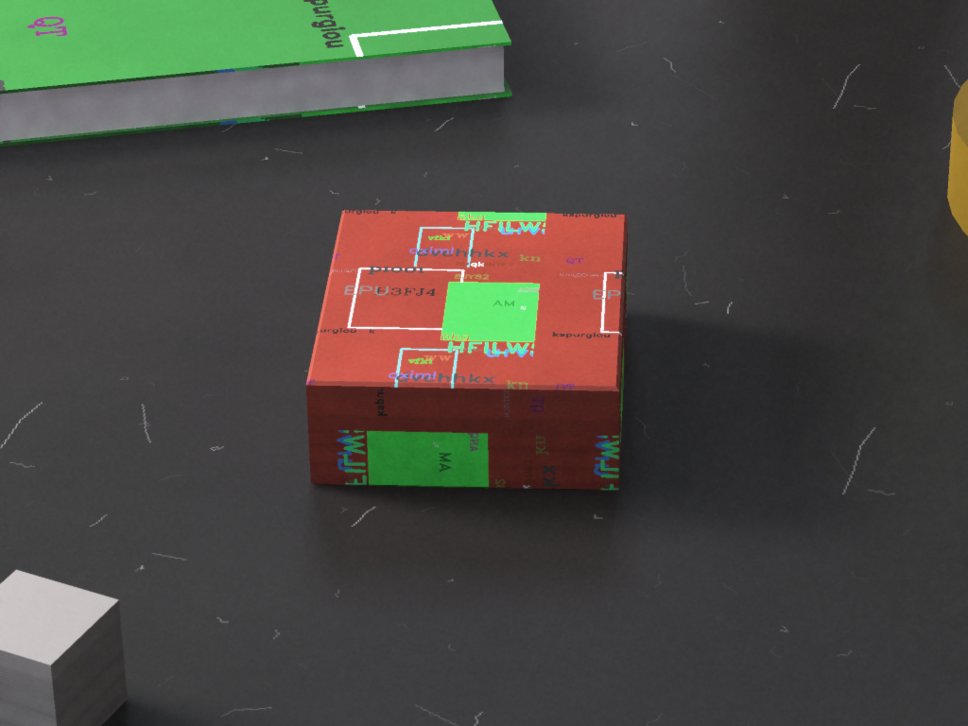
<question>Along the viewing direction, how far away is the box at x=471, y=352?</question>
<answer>The box at x=471, y=352 sits 74.7cm from the camera.</answer>
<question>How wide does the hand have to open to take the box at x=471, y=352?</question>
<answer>From the image, the width of the box at x=471, y=352 is estimated at 7.2cm.</answer>
